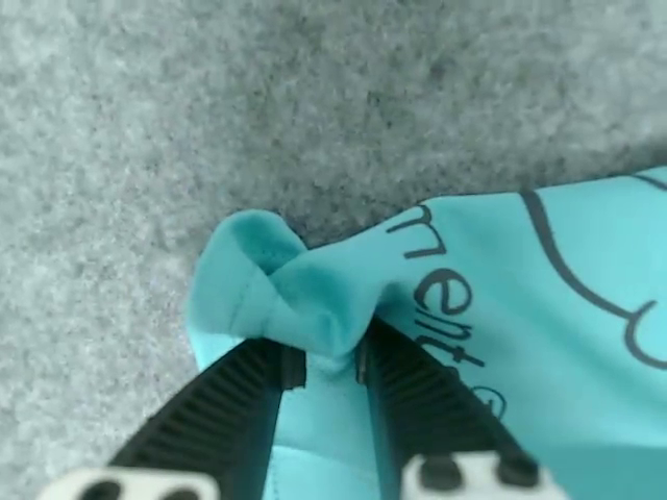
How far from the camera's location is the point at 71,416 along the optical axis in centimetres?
13.7

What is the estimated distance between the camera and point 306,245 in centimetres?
11.9

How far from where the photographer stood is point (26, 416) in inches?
5.40

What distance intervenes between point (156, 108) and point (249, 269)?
4.3cm

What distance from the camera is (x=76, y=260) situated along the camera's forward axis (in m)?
0.122

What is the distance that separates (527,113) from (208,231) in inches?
3.23

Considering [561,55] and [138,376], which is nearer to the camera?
[561,55]

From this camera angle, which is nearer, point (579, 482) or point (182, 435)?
point (182, 435)

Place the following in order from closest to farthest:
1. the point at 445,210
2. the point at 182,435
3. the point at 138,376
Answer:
the point at 182,435 < the point at 445,210 < the point at 138,376

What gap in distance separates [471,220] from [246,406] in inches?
2.52

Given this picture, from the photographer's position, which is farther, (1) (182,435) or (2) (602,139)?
(2) (602,139)

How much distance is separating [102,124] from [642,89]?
125 mm

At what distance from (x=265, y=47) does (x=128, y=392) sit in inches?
3.93

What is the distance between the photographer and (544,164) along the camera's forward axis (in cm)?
11.3

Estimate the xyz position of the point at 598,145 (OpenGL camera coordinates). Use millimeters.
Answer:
(63, 25, -112)

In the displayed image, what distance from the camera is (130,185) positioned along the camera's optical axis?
0.116 metres

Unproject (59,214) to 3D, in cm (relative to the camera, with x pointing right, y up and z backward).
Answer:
(-6.8, 0.9, -11.8)

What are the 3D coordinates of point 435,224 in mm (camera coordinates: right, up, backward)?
(24, 6, -109)

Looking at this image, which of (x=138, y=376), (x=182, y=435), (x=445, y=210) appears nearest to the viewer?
(x=182, y=435)

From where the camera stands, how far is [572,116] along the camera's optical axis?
0.361 feet

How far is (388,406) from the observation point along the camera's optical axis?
0.093 m

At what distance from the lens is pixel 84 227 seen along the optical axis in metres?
0.119
